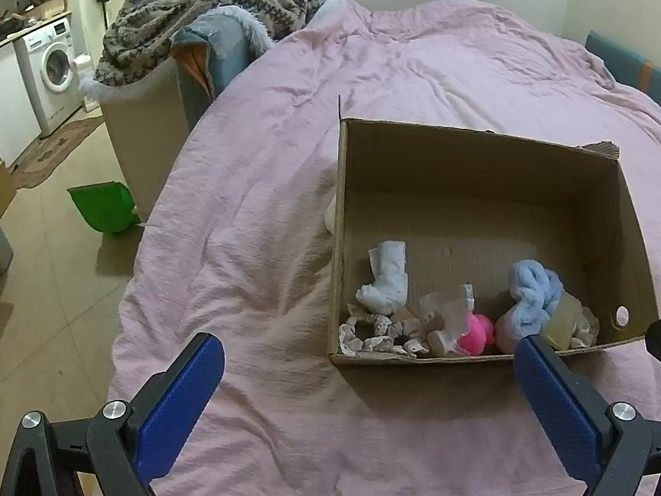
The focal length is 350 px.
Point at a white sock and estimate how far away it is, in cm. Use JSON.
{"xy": [386, 279], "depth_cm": 29.4}
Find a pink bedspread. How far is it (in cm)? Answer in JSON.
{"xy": [430, 65], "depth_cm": 97.1}
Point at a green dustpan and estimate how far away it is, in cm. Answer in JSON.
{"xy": [103, 206], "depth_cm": 88.6}
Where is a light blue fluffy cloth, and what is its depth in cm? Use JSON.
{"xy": [529, 296], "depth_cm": 26.7}
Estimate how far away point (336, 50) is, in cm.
92.9
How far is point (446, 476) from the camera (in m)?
0.208
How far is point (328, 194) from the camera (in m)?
0.422
